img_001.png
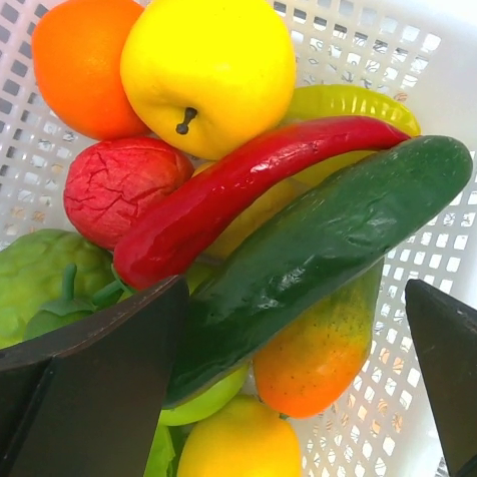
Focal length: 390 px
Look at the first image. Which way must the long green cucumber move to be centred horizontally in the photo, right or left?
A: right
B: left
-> B: left
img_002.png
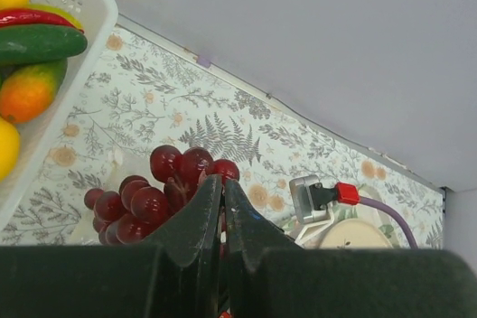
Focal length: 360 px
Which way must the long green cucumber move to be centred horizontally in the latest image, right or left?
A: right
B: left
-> A: right
